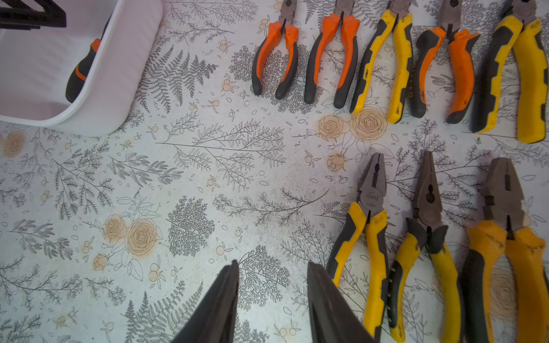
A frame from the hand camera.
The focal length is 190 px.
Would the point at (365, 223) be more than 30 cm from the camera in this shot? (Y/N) N
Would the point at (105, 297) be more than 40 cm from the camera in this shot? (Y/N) N
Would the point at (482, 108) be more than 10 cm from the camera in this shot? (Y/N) Y
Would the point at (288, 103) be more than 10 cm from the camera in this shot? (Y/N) Y
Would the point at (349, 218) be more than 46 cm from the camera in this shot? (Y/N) N
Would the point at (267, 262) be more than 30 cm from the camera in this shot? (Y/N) N
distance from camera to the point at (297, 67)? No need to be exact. Close to 23 cm.
